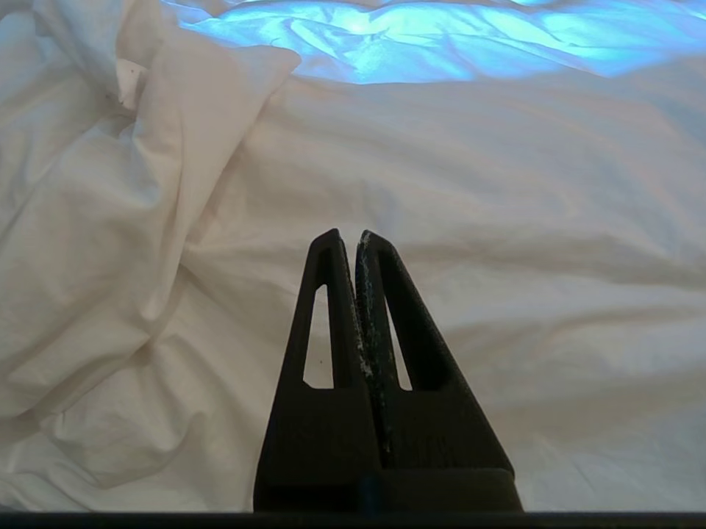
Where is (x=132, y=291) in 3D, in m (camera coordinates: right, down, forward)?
(-0.154, 0.019, 0.320)

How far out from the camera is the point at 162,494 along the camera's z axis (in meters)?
0.374

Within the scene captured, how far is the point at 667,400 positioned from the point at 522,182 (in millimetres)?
173

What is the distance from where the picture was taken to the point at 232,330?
14.44 inches

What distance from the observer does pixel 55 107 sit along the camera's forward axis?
1.030 ft

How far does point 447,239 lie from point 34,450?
0.365 meters

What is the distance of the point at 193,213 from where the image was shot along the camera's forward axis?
333 mm

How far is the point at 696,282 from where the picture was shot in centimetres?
31.9

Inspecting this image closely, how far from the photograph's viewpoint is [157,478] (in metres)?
0.376

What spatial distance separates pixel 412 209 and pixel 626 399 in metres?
0.180

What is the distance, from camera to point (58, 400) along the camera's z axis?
1.138ft

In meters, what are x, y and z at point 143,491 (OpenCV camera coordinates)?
(-0.172, 0.187, 0.372)

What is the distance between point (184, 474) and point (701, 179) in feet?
1.541

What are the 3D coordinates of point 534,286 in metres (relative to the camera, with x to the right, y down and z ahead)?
(0.118, 0.014, 0.318)

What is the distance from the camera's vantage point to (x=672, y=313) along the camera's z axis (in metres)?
0.310

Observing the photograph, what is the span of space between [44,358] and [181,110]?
0.201m

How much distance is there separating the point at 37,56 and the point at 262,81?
0.175 meters

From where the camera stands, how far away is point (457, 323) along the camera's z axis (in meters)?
0.306
